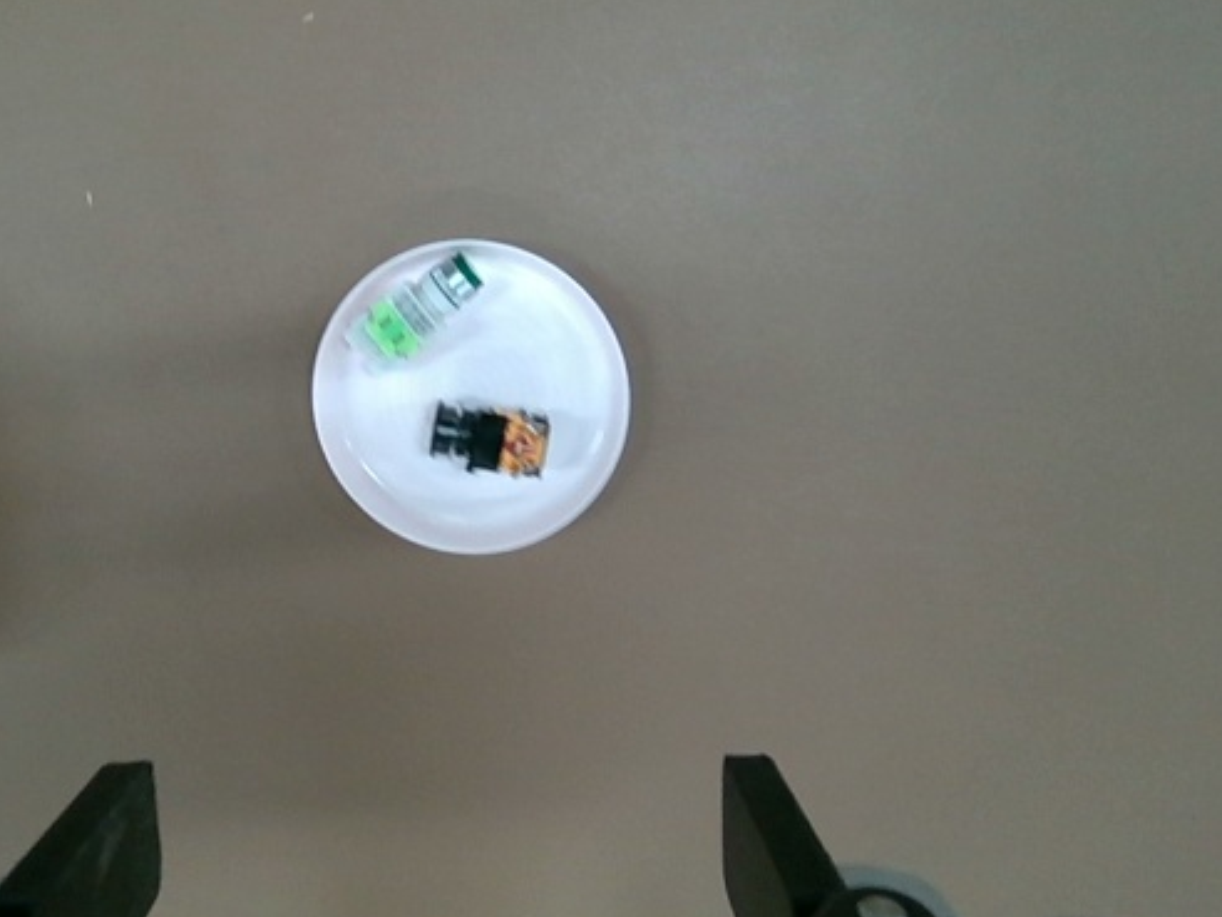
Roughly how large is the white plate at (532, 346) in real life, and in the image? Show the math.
Real span ~ 18.6 cm
Opposite edges: (314, 397), (629, 397)
Apparent span = 629 - 314 = 315 px
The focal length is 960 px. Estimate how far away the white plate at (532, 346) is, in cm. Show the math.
Depth = focal length * real span / apparent span = 960 * 18.6 / 315 = 56.7 cm
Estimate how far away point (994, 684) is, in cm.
59.5
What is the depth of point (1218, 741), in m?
0.59
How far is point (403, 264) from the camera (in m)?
0.55
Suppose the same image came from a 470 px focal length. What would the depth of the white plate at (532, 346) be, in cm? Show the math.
Depth = focal length * real span / apparent span = 470 * 18.6 / 315 = 27.8 cm
